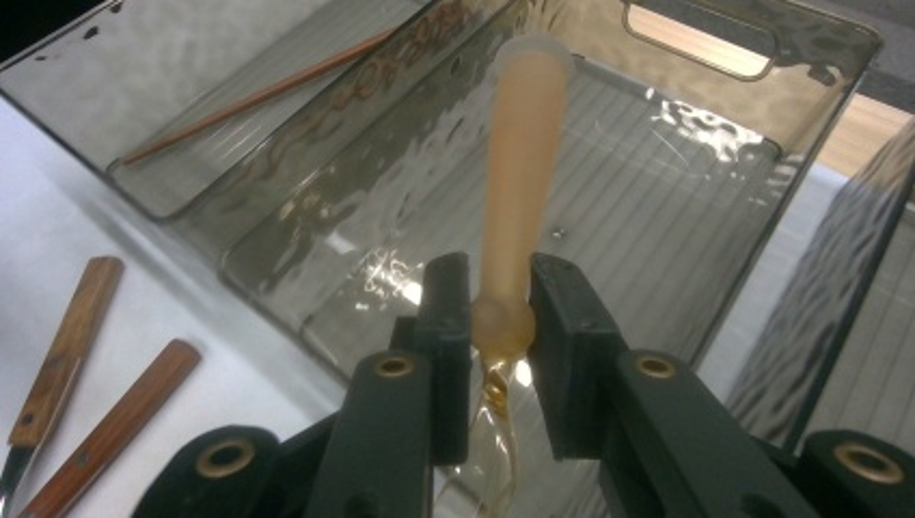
### To get the pale orange translucent utensil handle @ (506, 331) sliding toward the amber handle @ (80, 322), which side of it do I hit, right or left, camera view?
A) left
B) right
B) right

### If the pale orange translucent utensil handle @ (506, 331) tows the amber handle @ (80, 322) behind it, which way is the pair heading in the image, right or left?
A) left
B) right
B) right

### Is the thin brown wooden stick @ (141, 156) lost if only the left half of the frame is kept?
A) yes
B) no
B) no

### To make the amber handle @ (80, 322) as far from the camera as the pale orange translucent utensil handle @ (506, 331), which way would the amber handle @ (80, 322) need to move, toward the camera or away from the camera?
A) away from the camera
B) toward the camera
B) toward the camera

